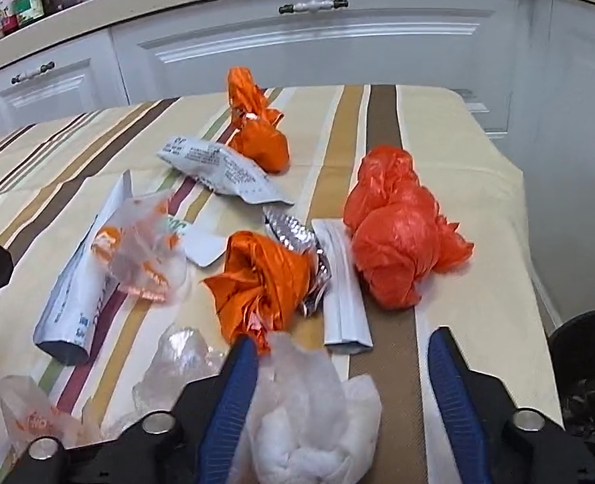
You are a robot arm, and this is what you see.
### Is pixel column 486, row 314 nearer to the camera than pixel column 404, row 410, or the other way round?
Pixel column 404, row 410.

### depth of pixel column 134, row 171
Roughly 352 millimetres.

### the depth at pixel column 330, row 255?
Roughly 207 millimetres.

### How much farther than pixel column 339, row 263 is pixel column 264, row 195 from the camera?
Roughly 54 millimetres.

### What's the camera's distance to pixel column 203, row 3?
Roughly 629 millimetres.

